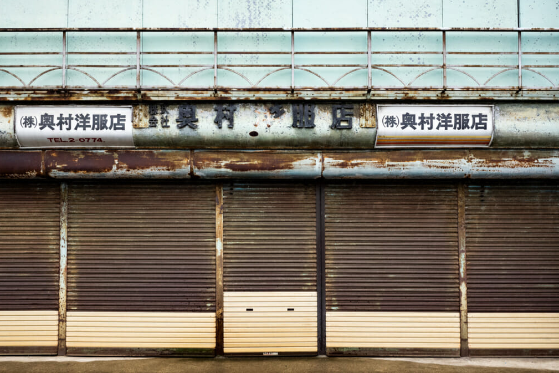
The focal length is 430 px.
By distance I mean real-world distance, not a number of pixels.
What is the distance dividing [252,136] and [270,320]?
3.58 metres

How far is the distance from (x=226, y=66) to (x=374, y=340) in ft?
20.0

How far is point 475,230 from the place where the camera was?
343 inches

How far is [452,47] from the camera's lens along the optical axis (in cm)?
878

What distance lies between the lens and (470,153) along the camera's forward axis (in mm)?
8309

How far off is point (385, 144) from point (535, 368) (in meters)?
4.85

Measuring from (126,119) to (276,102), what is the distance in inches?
111

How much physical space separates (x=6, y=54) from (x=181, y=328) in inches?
250

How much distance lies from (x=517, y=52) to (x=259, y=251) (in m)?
6.42

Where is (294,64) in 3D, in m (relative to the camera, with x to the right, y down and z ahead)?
(0.29, -2.36, 8.46)

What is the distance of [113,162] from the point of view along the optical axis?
804cm

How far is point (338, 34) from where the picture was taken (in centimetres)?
871

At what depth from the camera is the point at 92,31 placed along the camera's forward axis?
8225 mm

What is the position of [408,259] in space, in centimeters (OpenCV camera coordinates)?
(255, 144, 859)

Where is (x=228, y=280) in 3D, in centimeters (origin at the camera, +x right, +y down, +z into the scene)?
(-101, 186, 840)

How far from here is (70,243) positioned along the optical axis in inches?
330

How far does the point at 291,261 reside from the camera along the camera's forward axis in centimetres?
849

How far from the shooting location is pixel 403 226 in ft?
28.4
